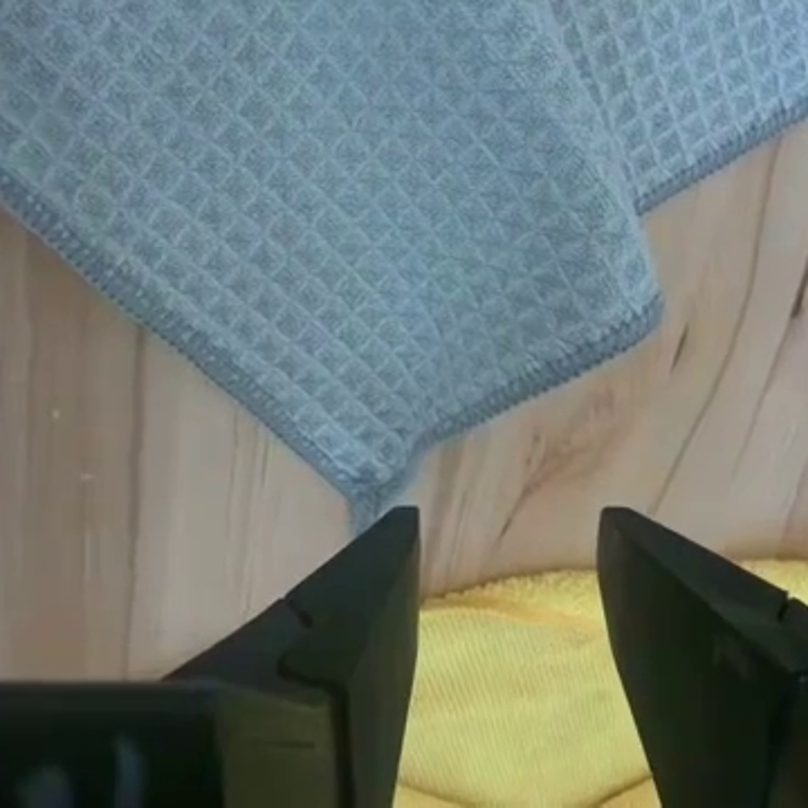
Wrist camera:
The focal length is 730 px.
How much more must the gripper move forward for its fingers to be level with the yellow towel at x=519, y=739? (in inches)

Approx. 3.8 inches

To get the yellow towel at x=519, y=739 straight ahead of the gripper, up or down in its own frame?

Down

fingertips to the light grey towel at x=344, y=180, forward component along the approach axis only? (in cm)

Approx. 7.1 centimeters

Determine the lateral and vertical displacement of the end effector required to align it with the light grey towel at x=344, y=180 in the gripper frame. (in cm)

3.2 centimeters to the left and 4.6 centimeters up

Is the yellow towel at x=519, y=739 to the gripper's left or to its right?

Right

